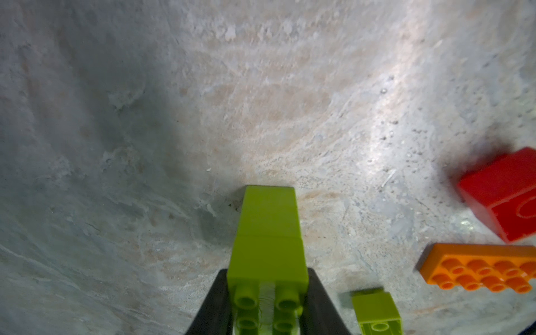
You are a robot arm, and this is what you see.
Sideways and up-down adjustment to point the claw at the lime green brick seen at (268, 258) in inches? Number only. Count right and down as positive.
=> (0.1, -0.9)
